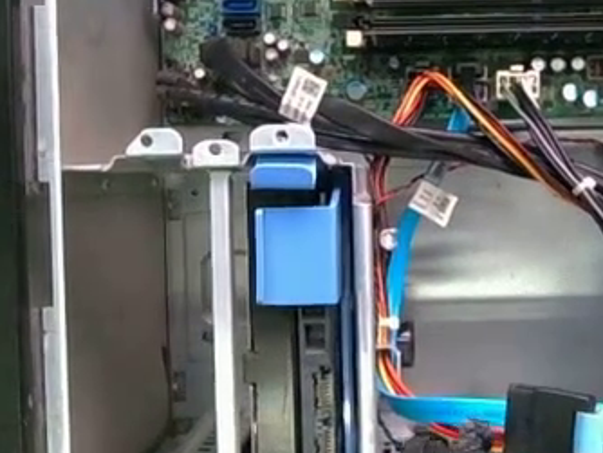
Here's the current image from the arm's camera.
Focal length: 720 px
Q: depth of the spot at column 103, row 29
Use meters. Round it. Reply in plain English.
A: The spot at column 103, row 29 has a depth from the camera of 0.27 meters.
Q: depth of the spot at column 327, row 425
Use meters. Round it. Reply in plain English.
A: The spot at column 327, row 425 has a depth from the camera of 0.20 meters.
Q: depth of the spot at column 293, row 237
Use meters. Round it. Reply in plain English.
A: The spot at column 293, row 237 has a depth from the camera of 0.19 meters.
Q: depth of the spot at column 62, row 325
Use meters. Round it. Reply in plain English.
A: The spot at column 62, row 325 has a depth from the camera of 0.19 meters.
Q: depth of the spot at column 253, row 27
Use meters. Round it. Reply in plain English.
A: The spot at column 253, row 27 has a depth from the camera of 0.32 meters.
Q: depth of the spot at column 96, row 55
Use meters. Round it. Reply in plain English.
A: The spot at column 96, row 55 has a depth from the camera of 0.27 meters.
